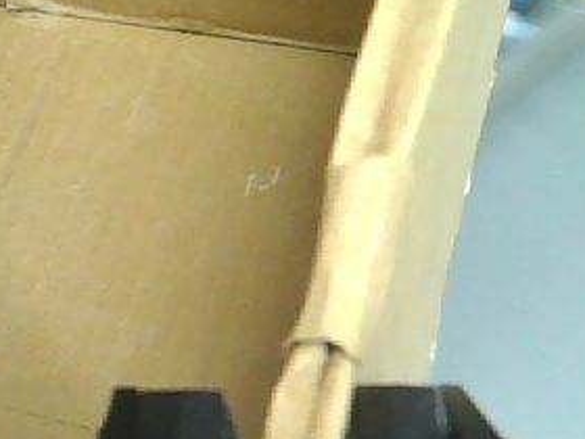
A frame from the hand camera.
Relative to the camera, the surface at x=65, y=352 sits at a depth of 0.323 m.
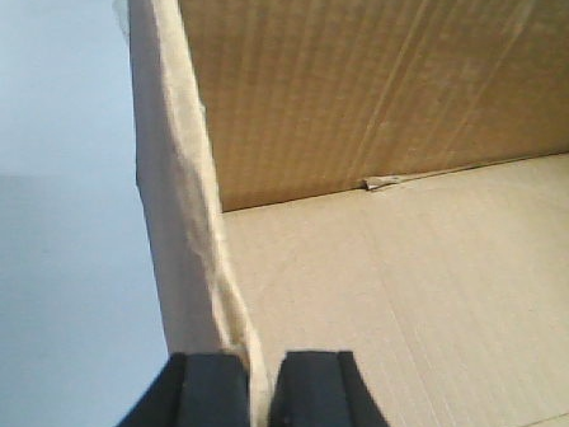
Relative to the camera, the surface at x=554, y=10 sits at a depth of 0.288 m.
